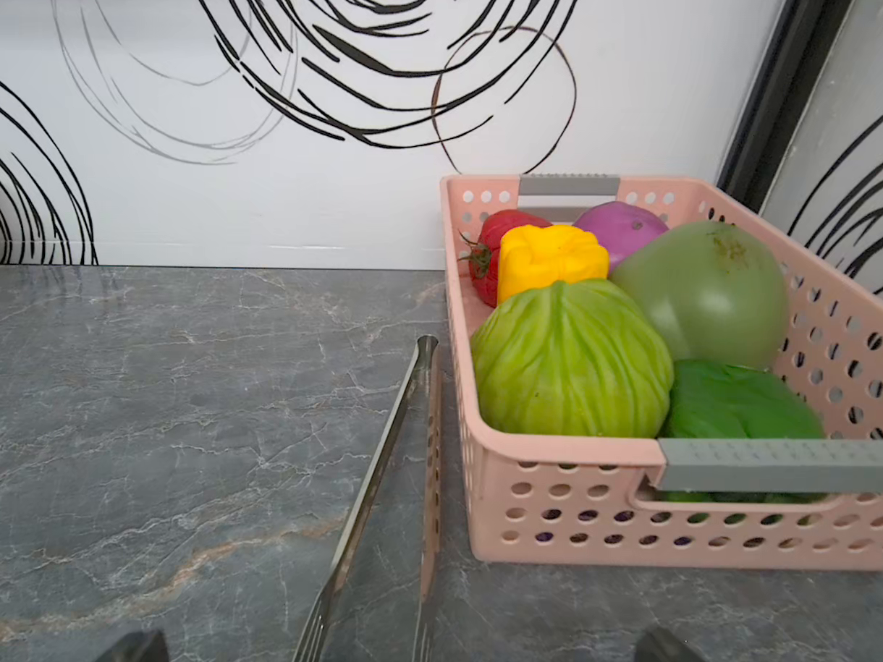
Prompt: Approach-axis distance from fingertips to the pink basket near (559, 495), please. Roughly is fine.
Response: 3 in ahead.

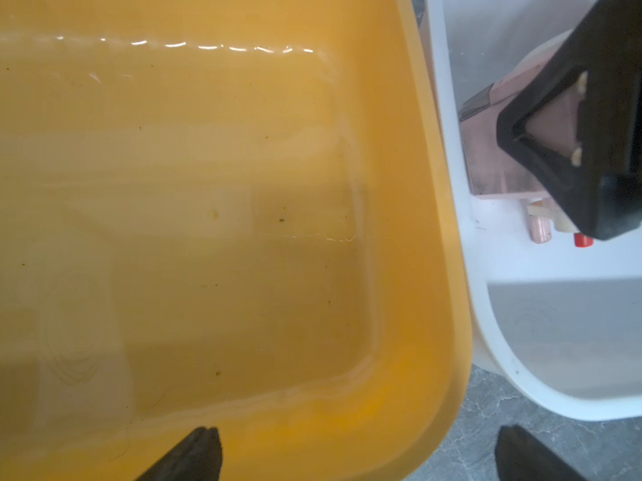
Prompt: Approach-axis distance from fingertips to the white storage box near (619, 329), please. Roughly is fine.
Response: 4 in ahead.

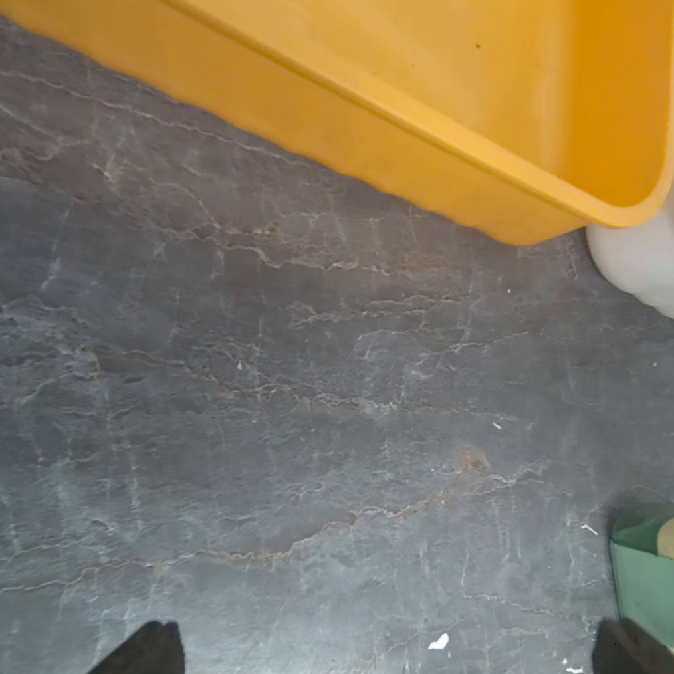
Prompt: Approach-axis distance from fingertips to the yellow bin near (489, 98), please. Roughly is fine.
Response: 9 in ahead.

